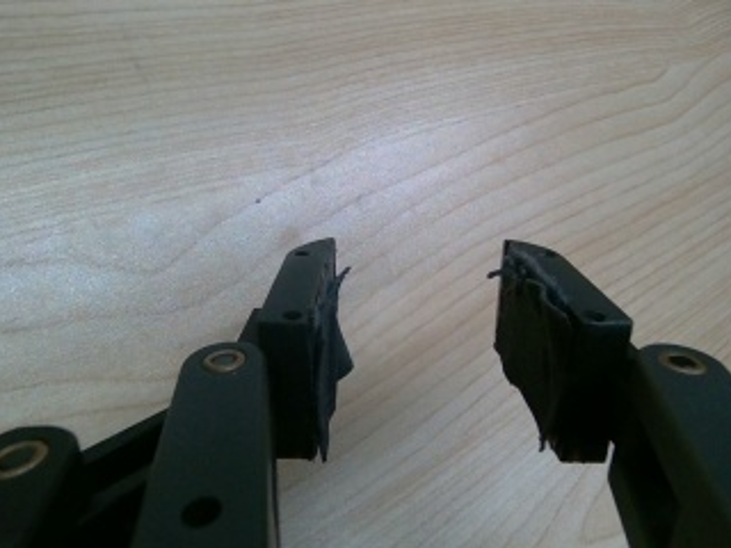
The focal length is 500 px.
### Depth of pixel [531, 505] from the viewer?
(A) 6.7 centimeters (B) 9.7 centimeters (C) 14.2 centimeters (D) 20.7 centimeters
C

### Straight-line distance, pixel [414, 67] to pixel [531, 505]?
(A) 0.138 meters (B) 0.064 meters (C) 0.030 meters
A

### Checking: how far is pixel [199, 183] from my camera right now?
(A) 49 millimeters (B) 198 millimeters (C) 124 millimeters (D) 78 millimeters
C

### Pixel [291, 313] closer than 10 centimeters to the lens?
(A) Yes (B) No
A

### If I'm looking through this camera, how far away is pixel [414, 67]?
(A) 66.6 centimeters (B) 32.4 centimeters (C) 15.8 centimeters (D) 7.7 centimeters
C

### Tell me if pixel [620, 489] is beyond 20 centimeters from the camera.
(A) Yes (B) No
B

